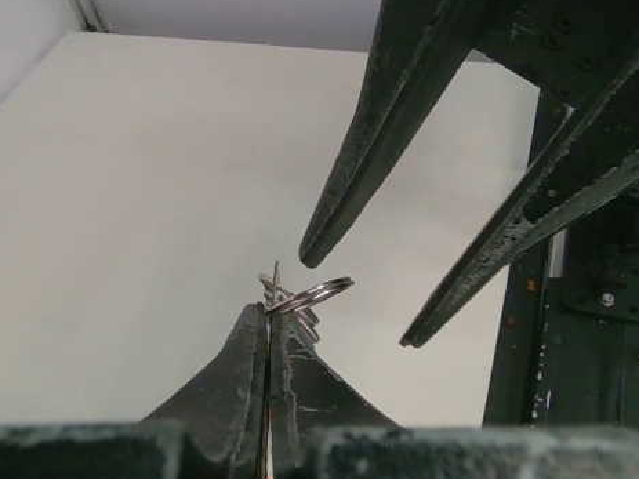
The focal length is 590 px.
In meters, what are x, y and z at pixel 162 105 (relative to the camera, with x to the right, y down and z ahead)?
(-0.207, -0.176, 0.769)

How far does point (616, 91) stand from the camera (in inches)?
4.31

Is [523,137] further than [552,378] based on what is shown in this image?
Yes

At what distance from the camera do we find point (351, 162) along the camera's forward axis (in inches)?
5.27

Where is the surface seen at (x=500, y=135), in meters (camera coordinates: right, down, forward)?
(0.196, -0.113, 0.665)

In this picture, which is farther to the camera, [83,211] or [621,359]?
[83,211]

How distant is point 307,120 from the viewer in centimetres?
71.7

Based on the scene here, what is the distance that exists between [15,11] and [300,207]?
53.7 cm

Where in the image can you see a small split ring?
[313, 296]

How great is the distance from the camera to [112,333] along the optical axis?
554 millimetres

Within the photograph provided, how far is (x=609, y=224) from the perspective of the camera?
52.6cm

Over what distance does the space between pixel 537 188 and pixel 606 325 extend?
0.436 meters

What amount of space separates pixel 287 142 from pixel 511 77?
0.278 meters

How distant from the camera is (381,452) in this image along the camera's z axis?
0.110 ft

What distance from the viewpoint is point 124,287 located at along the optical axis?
1.928 feet

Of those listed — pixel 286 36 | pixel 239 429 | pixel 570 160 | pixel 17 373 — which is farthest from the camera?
pixel 286 36

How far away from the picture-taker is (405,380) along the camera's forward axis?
0.496 m

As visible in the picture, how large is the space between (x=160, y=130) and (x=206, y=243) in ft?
0.670
